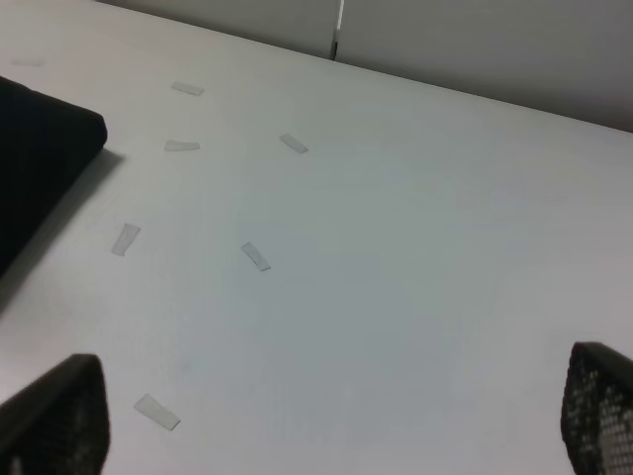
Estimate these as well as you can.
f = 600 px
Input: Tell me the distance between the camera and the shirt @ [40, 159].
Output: 17.5 inches
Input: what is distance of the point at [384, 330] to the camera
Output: 17.1 inches
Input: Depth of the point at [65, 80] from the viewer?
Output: 23.1 inches
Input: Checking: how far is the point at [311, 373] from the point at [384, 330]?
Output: 2.6 inches
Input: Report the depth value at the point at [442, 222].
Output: 20.6 inches
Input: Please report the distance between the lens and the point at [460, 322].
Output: 17.7 inches
